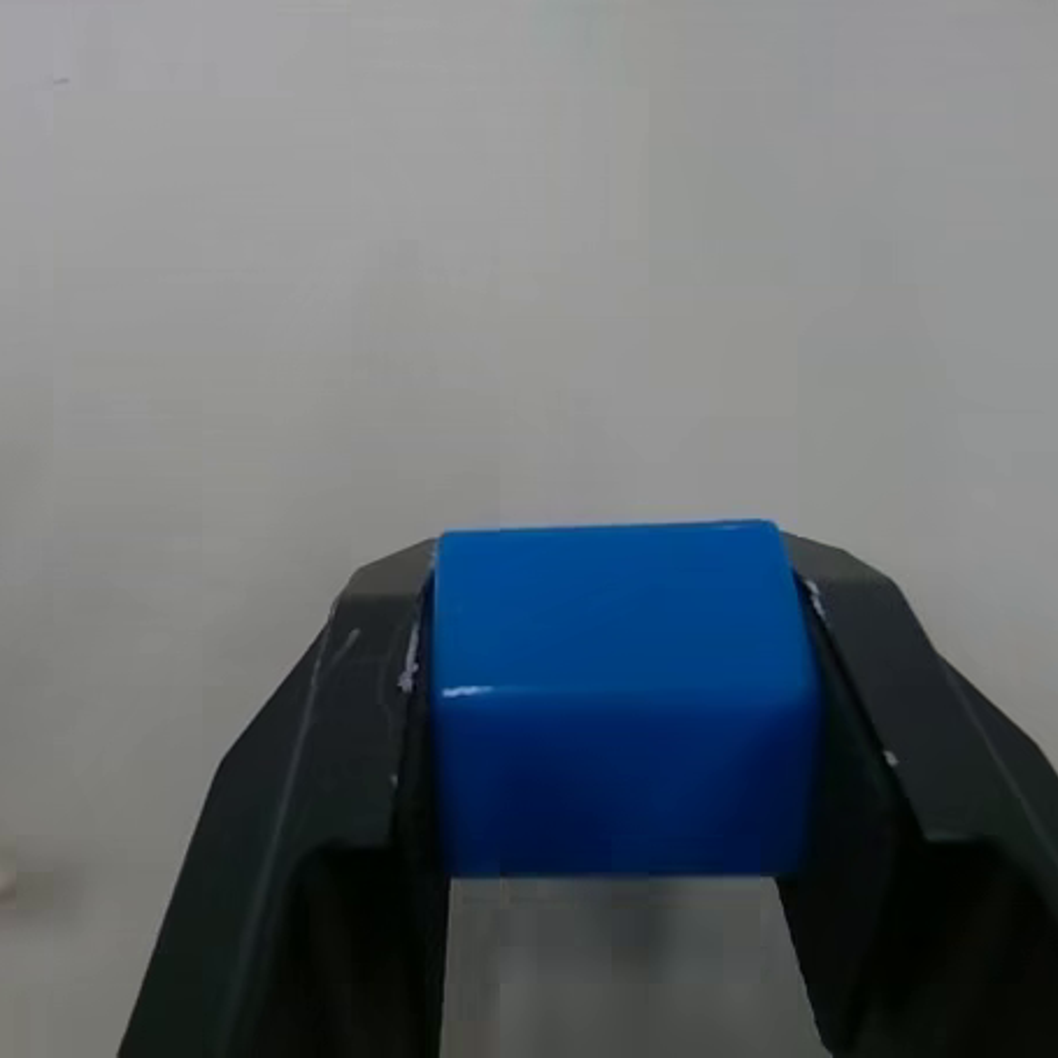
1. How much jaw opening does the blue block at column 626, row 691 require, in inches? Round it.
1 in
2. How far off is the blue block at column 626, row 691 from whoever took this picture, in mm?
65 mm
